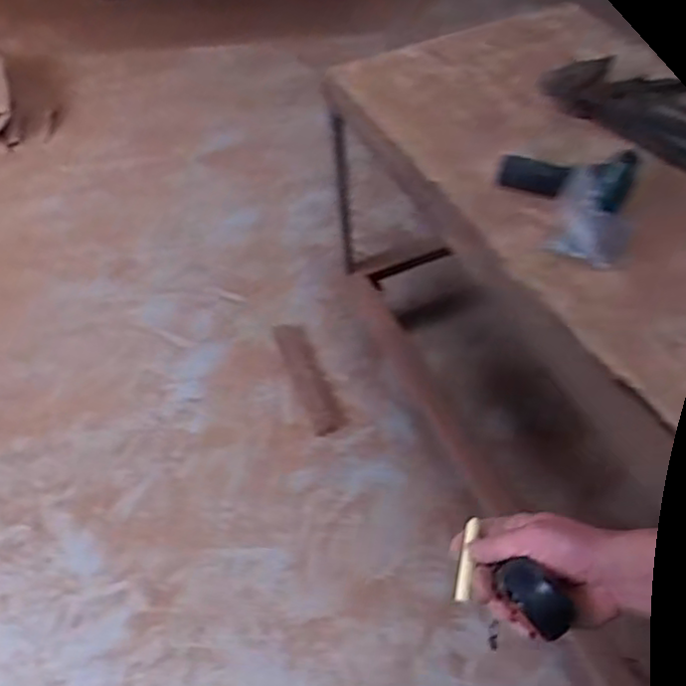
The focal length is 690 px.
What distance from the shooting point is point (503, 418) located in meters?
1.58

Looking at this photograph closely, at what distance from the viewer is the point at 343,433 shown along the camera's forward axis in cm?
167.6

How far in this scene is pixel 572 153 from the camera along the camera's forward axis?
3.781 ft

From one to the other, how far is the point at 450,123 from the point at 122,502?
1070 mm

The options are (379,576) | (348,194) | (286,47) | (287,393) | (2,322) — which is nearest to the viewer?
(379,576)

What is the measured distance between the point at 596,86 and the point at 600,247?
408 mm

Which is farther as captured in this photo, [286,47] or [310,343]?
[286,47]

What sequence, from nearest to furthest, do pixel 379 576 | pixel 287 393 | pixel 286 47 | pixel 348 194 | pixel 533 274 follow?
1. pixel 533 274
2. pixel 379 576
3. pixel 287 393
4. pixel 348 194
5. pixel 286 47

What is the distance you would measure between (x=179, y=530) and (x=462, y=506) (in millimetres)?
628

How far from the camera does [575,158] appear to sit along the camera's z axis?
45.16 inches

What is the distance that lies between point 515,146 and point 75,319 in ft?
4.50

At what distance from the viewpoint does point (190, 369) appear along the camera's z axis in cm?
181.2

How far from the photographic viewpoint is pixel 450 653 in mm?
1329

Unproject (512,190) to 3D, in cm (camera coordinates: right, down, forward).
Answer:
(26.3, -23.7, 107.2)

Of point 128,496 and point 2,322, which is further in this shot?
point 2,322

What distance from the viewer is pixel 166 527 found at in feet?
5.02

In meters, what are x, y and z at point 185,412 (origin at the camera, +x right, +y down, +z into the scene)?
(-0.396, 0.174, 1.739)

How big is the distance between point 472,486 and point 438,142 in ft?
2.52

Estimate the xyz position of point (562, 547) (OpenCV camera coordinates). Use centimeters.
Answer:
(16.5, 15.4, 52.0)

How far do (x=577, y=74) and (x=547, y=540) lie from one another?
39.36 inches

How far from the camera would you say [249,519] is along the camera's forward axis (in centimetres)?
155.5

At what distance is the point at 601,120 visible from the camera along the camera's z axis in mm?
1198

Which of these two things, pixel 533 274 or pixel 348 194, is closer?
pixel 533 274
